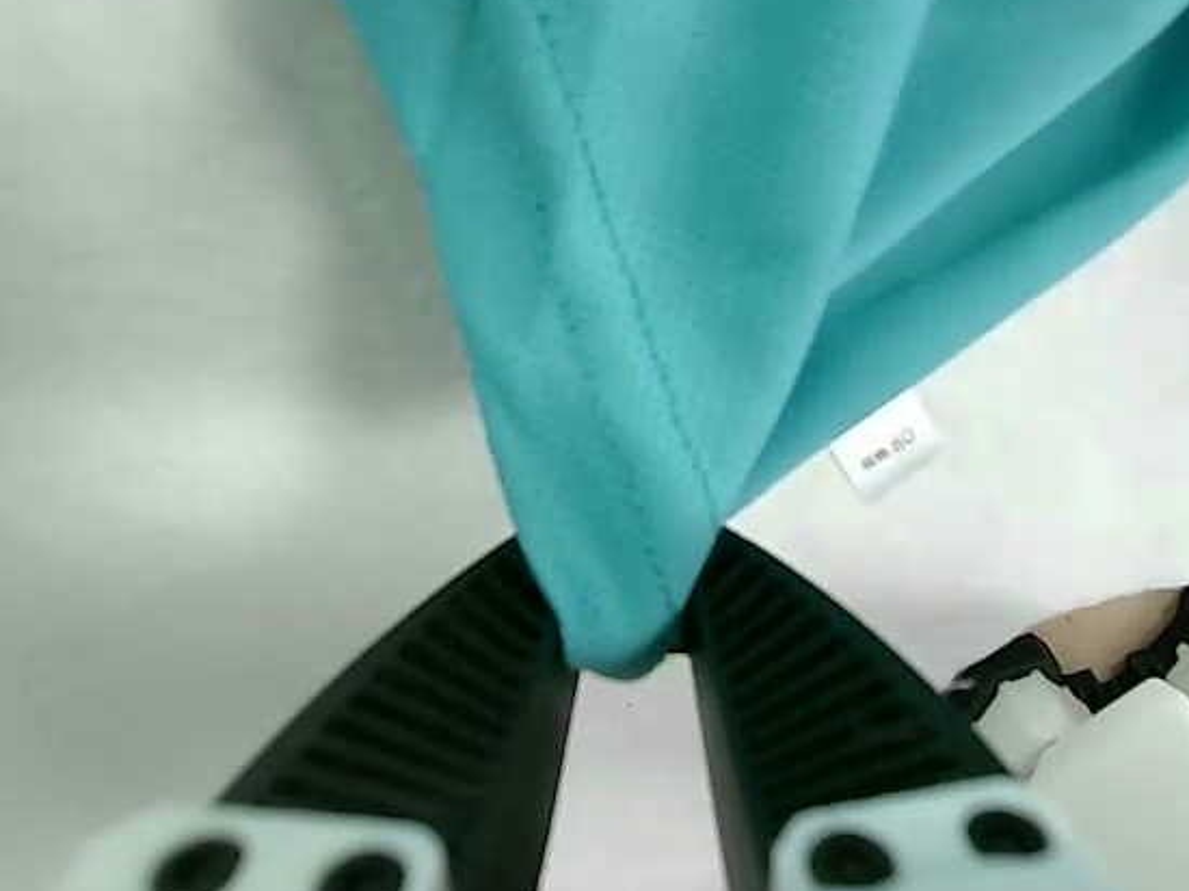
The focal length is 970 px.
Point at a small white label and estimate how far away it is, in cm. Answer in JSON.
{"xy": [889, 444], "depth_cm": 17.7}
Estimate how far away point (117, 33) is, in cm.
10.9
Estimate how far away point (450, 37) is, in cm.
9.7
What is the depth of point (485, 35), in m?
0.096
